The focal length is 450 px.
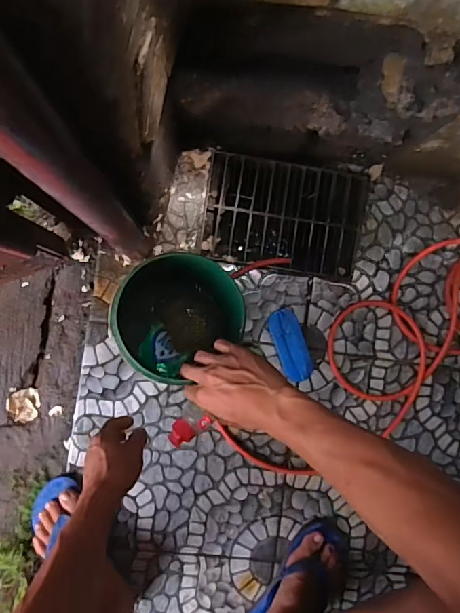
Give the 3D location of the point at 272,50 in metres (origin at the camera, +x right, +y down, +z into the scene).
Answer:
(0.060, -0.364, 0.639)

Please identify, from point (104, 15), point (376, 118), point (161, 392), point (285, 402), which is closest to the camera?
point (104, 15)

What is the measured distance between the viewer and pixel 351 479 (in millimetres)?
401

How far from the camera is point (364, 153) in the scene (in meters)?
0.87

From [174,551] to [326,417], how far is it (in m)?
0.54

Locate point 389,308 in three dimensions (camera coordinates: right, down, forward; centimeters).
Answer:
(30.8, 0.3, 86.9)

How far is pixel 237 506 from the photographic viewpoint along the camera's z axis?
2.728 feet

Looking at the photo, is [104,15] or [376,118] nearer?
[104,15]

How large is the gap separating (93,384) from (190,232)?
1.074ft

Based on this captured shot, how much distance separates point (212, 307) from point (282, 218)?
24.9 cm

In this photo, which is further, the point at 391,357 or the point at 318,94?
the point at 391,357

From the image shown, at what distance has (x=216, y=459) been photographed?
0.83m

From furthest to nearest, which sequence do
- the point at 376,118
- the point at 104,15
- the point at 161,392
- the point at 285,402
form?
the point at 161,392 > the point at 376,118 > the point at 285,402 > the point at 104,15

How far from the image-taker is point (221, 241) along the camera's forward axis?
0.86m

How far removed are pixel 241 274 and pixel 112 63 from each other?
0.54 m

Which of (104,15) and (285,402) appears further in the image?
(285,402)

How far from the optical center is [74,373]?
32.51 inches

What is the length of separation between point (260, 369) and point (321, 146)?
545 mm

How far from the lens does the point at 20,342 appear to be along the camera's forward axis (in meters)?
0.82

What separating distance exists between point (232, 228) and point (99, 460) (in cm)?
48.7

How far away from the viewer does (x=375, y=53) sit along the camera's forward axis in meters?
0.64

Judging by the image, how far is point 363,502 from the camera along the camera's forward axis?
15.34 inches

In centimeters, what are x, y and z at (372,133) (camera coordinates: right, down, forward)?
(22.1, -26.8, 69.7)
